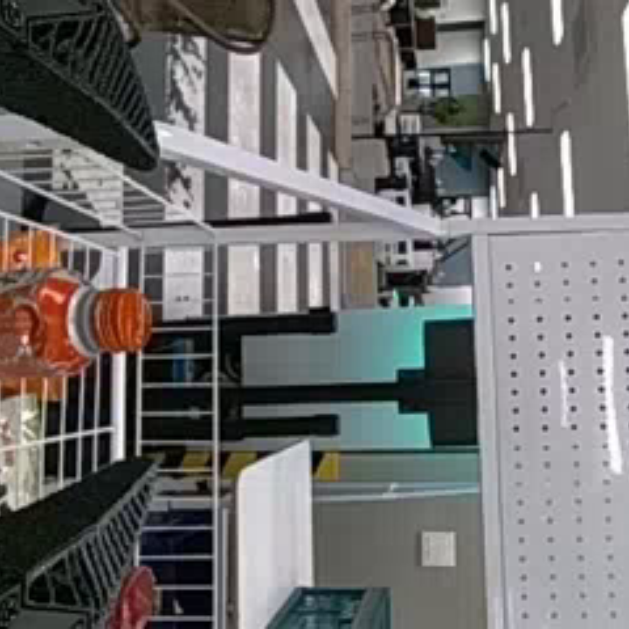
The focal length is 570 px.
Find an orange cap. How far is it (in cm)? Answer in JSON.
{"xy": [121, 305], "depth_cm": 32.3}
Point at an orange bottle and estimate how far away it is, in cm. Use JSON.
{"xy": [1, 326], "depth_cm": 30.9}
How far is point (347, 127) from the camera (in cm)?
629.3
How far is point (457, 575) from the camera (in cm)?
206.1
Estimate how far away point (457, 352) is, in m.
1.46
